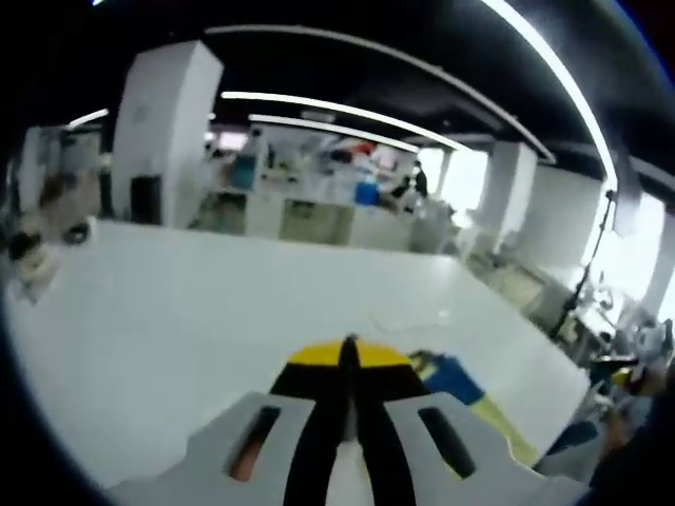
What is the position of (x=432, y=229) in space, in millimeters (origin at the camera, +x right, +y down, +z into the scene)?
(1015, -218, 2497)

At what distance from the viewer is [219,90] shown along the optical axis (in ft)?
11.493

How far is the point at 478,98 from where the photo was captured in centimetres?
224.2

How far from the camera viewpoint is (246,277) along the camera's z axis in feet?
2.301

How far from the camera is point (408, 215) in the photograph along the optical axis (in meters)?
2.635

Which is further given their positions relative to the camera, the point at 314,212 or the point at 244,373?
the point at 314,212

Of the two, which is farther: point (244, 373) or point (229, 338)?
point (229, 338)

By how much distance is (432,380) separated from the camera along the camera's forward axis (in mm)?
440

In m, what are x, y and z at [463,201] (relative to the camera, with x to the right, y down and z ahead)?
(2.894, -1.136, 4.943)

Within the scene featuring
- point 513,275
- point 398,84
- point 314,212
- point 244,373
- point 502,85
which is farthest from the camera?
point 314,212

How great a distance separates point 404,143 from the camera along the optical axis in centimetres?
594.0

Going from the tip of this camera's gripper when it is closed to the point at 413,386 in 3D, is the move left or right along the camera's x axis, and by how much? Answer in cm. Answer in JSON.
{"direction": "right", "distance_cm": 2.6}

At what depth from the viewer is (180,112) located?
1617mm

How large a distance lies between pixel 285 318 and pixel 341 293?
232mm

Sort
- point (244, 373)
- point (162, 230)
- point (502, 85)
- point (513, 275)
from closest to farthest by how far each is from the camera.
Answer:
point (244, 373), point (162, 230), point (502, 85), point (513, 275)

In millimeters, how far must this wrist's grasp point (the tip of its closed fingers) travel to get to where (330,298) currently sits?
590

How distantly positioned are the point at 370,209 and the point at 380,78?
92.45 inches

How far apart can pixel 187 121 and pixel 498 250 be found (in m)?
5.100

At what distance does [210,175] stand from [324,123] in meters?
4.459

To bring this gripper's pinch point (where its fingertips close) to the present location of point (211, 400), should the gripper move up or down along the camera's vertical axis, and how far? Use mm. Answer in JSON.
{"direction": "down", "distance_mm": 229}

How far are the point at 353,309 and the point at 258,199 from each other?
6.155ft

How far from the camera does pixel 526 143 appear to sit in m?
3.052

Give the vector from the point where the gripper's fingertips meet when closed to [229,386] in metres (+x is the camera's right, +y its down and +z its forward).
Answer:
(-0.223, 0.217, 0.206)

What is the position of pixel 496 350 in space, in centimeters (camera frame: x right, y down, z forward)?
(48.7, 33.4, 55.5)

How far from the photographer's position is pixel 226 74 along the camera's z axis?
280.7 cm

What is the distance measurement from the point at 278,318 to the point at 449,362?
0.474 m
